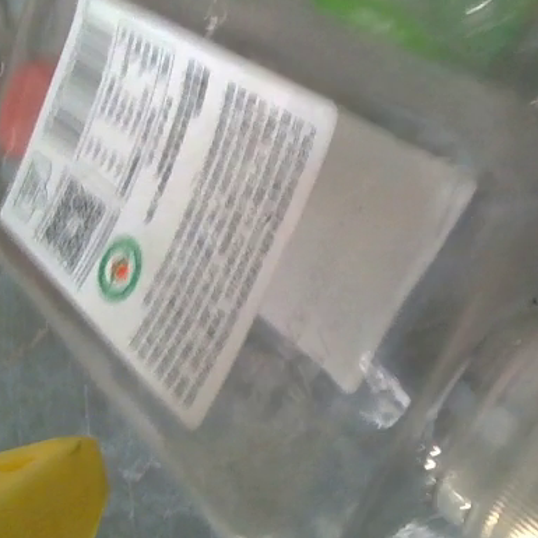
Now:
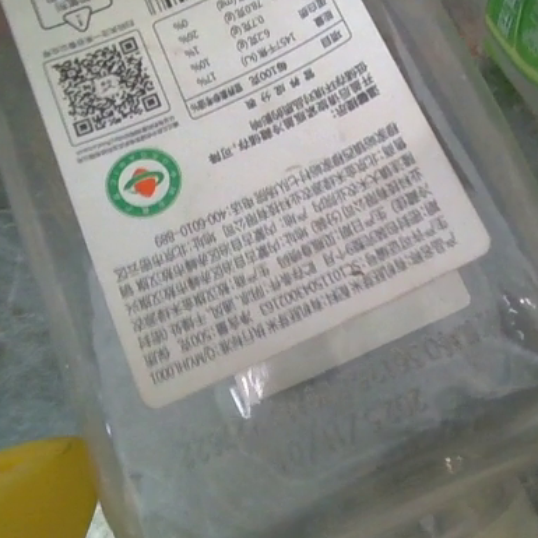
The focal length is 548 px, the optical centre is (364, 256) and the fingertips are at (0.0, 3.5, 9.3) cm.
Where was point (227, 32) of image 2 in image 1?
[115, 123]
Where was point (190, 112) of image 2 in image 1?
[122, 198]
